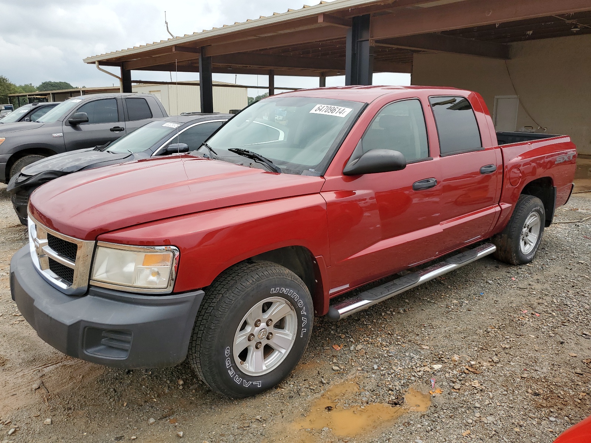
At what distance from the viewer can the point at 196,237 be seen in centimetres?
237

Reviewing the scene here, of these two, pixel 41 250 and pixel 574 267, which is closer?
pixel 41 250

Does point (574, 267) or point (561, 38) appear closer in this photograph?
point (574, 267)

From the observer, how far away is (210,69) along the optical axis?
14516 mm

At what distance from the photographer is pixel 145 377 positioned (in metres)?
3.07

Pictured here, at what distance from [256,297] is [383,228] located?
121 cm

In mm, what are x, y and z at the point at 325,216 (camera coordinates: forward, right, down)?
(2945, 195, -34)

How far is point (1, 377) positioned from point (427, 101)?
3.79 m

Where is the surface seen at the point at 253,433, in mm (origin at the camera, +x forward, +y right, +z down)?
(2559, -235, 1181)

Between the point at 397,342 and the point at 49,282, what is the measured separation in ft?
8.04

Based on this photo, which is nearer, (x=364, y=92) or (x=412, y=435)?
(x=412, y=435)

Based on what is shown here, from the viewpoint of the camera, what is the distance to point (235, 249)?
99.1 inches

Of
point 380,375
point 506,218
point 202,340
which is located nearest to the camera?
point 202,340

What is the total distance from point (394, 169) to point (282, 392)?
1.63 meters

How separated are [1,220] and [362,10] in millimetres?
7377

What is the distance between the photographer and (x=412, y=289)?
15.1ft

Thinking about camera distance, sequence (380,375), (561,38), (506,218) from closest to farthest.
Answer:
1. (380,375)
2. (506,218)
3. (561,38)

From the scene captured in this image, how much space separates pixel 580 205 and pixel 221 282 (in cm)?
827

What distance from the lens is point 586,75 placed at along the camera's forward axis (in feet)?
44.5

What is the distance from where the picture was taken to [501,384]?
3.02m

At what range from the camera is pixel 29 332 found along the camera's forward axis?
3.69 metres

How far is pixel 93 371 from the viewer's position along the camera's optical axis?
314 cm

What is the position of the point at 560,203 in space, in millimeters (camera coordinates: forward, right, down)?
(5562, 3206, -212)
